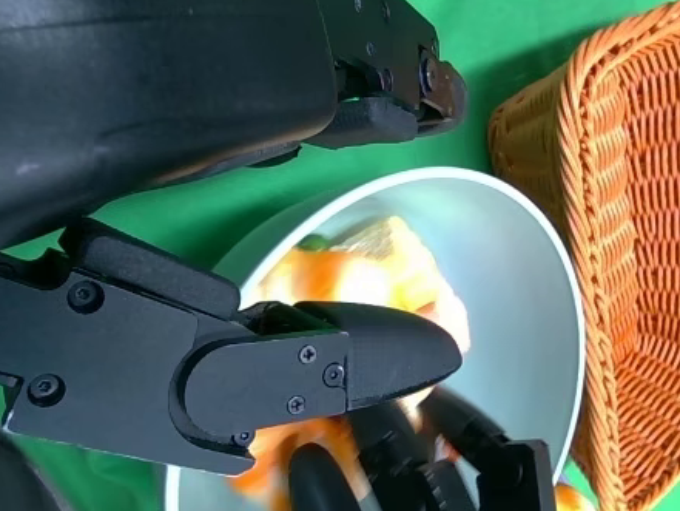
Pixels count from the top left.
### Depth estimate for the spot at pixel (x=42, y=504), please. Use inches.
It's about 19.5 in away.

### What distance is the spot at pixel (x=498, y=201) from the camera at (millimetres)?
241 mm or so.

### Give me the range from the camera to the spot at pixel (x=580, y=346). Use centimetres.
Its depth is about 28.4 cm.

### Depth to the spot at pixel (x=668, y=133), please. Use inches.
Estimated at 15.6 in.

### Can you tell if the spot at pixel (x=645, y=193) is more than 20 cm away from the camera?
Yes

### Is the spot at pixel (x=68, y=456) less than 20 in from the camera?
Yes

